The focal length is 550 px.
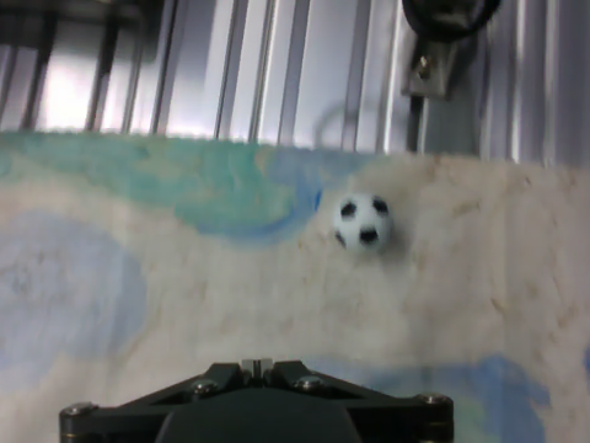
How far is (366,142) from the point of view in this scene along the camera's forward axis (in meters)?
0.345

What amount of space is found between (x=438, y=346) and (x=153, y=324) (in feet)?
0.538

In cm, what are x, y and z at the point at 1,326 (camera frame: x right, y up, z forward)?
(-16.6, -5.9, 30.8)

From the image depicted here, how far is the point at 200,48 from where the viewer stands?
349 mm

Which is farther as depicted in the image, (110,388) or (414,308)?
(414,308)

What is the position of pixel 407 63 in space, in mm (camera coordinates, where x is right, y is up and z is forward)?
(69, 97, 346)

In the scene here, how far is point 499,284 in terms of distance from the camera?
0.333 metres

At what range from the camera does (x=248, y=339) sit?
0.318 m

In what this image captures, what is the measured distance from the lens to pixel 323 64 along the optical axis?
1.156ft

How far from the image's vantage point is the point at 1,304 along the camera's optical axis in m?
0.311

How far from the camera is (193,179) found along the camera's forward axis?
33.2 cm

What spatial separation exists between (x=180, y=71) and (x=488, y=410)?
0.270 meters

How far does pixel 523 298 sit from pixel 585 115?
4.86 inches

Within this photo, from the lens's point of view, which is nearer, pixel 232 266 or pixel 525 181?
pixel 232 266

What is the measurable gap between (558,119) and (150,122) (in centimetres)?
25.3

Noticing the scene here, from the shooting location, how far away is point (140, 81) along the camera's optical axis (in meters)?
0.342

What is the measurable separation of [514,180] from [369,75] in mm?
109

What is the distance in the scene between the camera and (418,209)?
338 mm

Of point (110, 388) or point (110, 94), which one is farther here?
point (110, 94)

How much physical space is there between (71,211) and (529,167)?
27.6cm

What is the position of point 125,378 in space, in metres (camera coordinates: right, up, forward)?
(-0.095, -0.088, 0.309)
